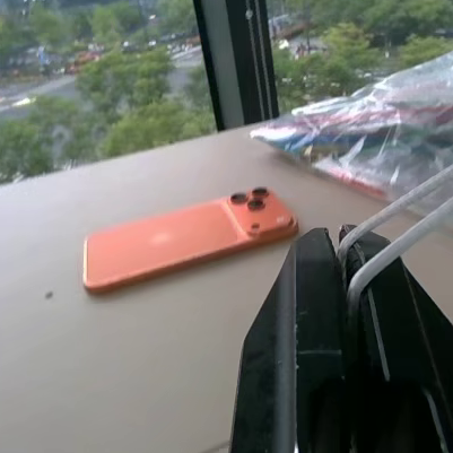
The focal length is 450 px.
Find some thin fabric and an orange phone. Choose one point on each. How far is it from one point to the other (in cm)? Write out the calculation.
Thin fabric: at (383, 139), depth ≈ 43.7 cm
Orange phone: at (131, 252), depth ≈ 36.6 cm
Difference across the image ≈ 24.5 cm
Depth difference = 43.7 - 36.6 = 7.1 cm
Total distance = √(difference across the image² + depth difference²) = √(24.5² + 7.1²) = 25.5 cm
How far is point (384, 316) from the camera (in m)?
0.065
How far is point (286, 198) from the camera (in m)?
0.439
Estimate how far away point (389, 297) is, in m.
0.068
